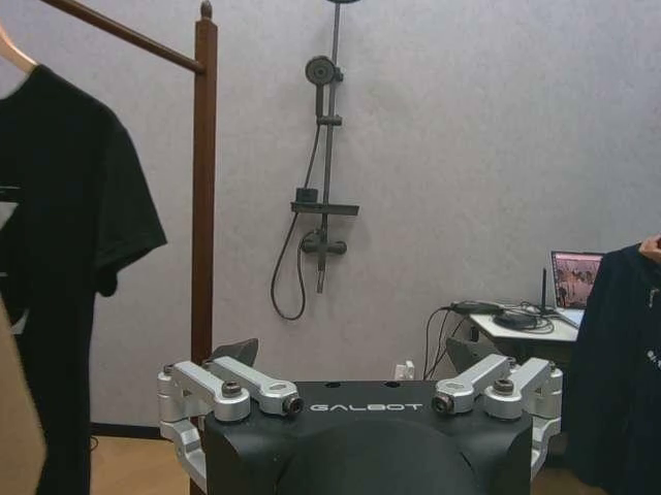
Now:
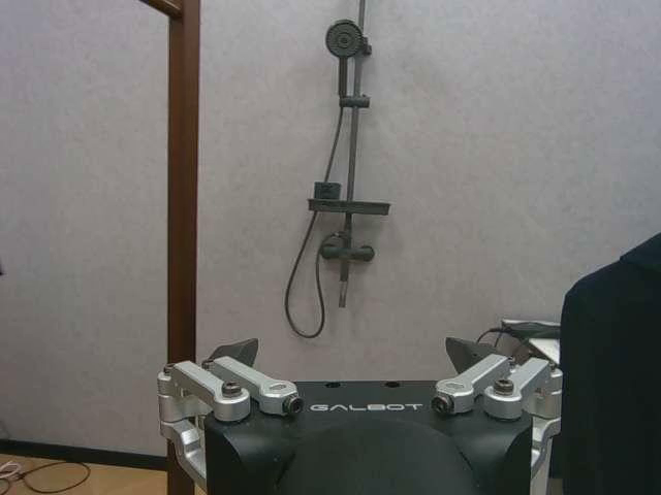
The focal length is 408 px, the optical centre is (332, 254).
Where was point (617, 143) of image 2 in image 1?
[542, 157]
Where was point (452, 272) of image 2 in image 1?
[412, 263]
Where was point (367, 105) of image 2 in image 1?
[339, 123]
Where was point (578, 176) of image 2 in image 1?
[513, 184]
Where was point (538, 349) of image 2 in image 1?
[478, 323]
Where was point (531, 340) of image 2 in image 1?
[472, 316]
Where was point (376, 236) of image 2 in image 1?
[348, 233]
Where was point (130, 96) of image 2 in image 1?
[134, 112]
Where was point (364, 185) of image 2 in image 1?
[337, 190]
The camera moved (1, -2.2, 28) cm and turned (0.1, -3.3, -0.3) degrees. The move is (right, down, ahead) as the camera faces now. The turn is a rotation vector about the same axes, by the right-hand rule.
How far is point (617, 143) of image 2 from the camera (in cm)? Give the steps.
Same point in image 1: (542, 157)
Lens distortion: small
With the camera's turn undone = (542, 157) rotated by (-0.1, 3.3, 0.3) degrees = (573, 156)
Disparity in x = 573 - 617 = -44 px
Pixels from centre = 573 - 332 = 241 px
Depth = (focal length * move right - pixels from centre * move ahead) / disparity = (408 * 1 - 241 * 28) / (-44) = (408 - 6748) / (-44) = -6340 / (-44) = 144.1 cm
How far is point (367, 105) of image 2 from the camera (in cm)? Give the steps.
Same point in image 1: (339, 123)
Lens distortion: small
With the camera's turn undone = (339, 123) rotated by (-0.1, 3.3, 0.3) degrees = (363, 124)
Disparity in y = 124 - 105 = 19 px
Pixels from centre = 124 - 254 = -130 px
Depth = (focal length * move down - pixels from centre * move ahead) / disparity = (408 * (-2.2) - (-130) * 28) / 19 = (-897.6 - (-3640)) / 19 = 2742.4 / 19 = 144.3 cm
